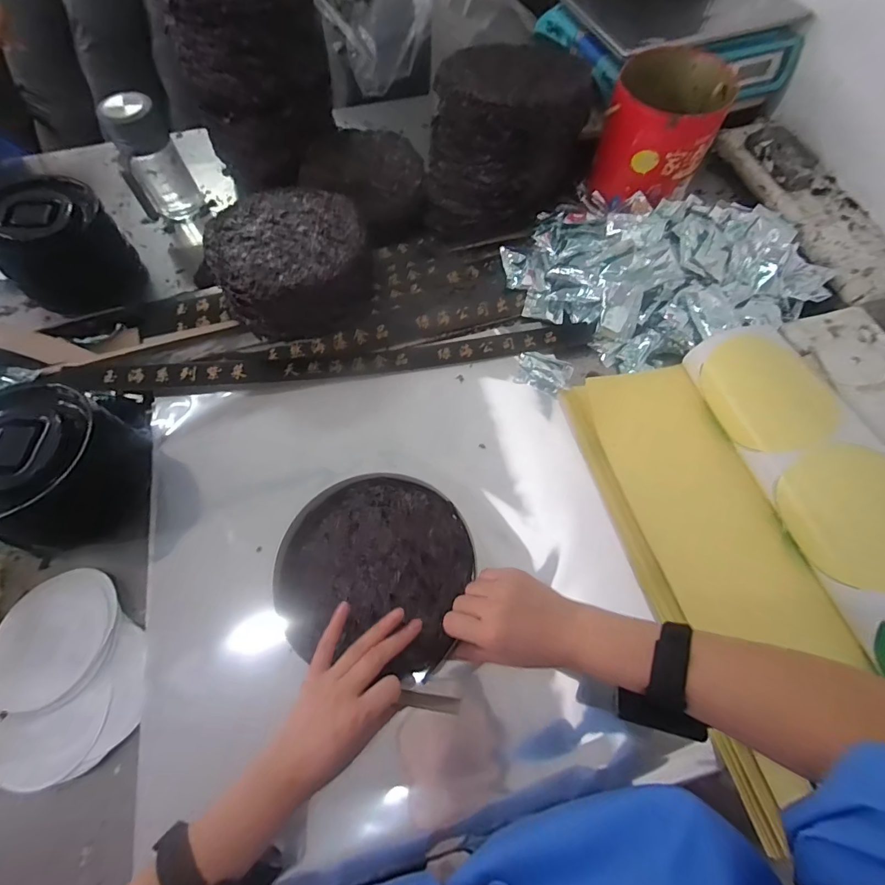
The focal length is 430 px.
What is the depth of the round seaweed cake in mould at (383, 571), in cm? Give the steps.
Edge pixels: (381, 473), (381, 676)
Real span ≈ 21.3 cm
Span in the image = 676 - 473 = 203 px
Distance = focal length × real span / span in the image = 430 × 21.3 / 203 = 45.1 cm
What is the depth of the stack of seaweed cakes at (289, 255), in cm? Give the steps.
Edge pixels: (205, 261), (373, 261)
Real span ≈ 23.5 cm
Span in the image = 373 - 205 = 168 px
Distance = focal length × real span / span in the image = 430 × 23.5 / 168 = 60.1 cm
